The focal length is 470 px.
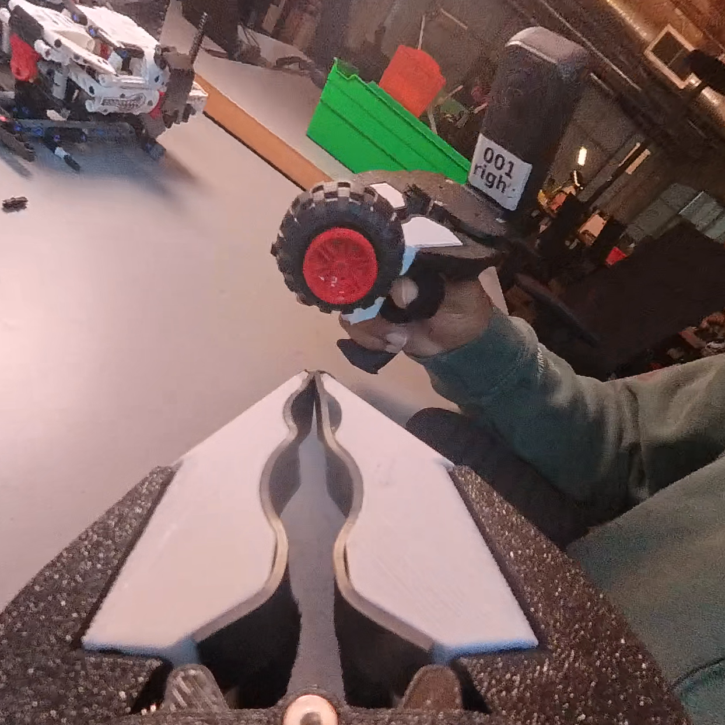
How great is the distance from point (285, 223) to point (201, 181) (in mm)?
333

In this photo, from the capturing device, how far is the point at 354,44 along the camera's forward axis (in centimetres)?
486.9

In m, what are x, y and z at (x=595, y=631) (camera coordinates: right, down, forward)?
(0.033, 0.038, 0.064)

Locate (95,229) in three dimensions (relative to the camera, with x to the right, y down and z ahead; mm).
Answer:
(-185, -88, 323)

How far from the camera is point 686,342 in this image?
3515mm

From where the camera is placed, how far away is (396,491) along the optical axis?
89 mm

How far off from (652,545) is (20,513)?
0.331m

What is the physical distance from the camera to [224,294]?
363 mm

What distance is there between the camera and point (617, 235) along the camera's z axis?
460.8 cm

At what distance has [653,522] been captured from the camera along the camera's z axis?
11.60 inches

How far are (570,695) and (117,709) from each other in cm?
5.6

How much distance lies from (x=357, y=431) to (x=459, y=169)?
28.41 inches

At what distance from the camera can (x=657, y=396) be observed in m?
0.406

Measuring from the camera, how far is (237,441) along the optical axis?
10.0 cm

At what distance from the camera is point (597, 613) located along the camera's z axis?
0.221 ft

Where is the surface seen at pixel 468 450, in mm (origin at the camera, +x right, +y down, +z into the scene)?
(83, 74, 378)

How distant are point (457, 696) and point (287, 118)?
0.830 m
